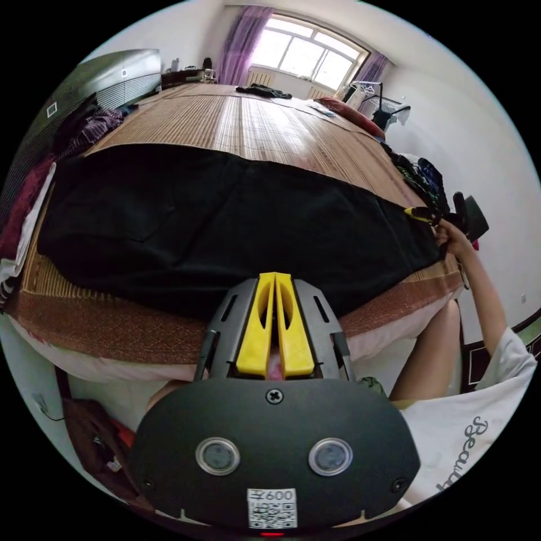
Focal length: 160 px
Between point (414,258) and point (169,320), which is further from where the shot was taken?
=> Point (414,258)
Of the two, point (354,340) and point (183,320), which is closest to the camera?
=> Point (183,320)
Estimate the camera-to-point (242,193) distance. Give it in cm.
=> Around 35.2 cm
